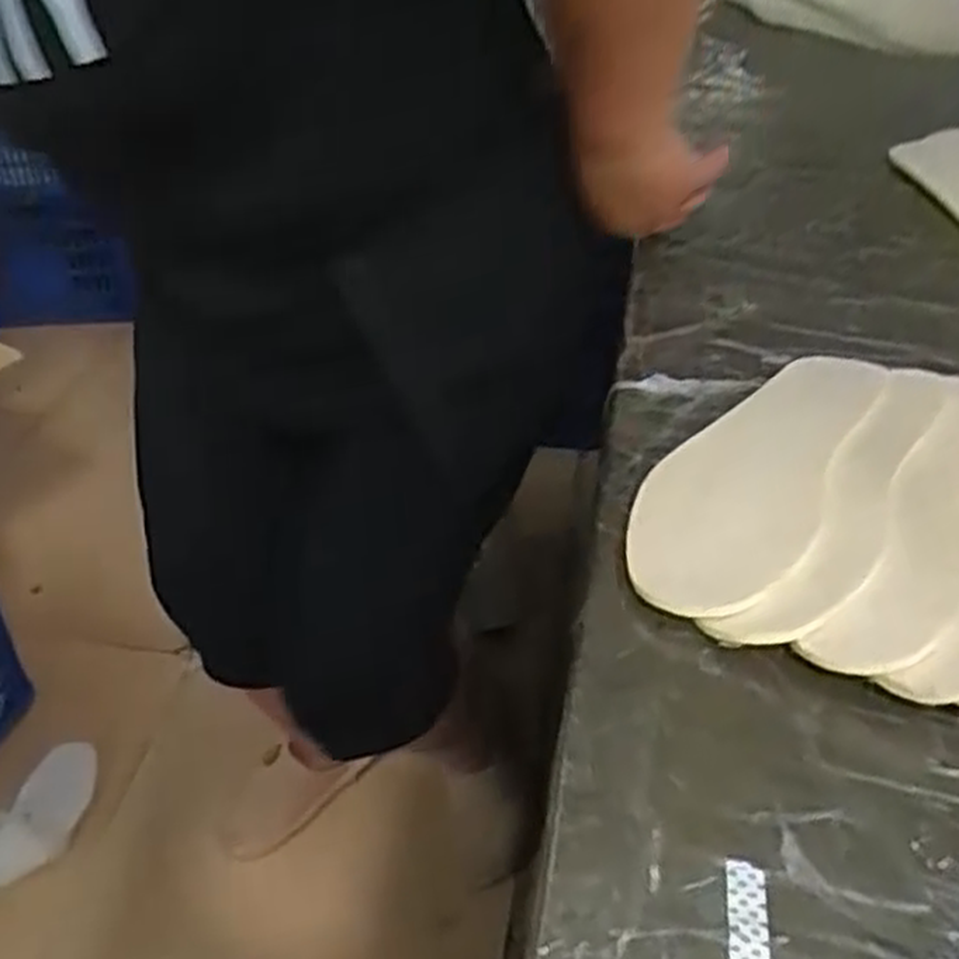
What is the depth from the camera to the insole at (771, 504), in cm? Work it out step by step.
Opposite edges: (879, 365), (645, 601)
Real span across the view ≈ 18.0 cm
Span in the image = sqrt((879 - 645)^2 + (601 - 365)^2) = 332 px
Focal length ≈ 1010 px
Depth = focal length * real span / span in the image = 1010 * 18.0 / 332 = 54.8 cm
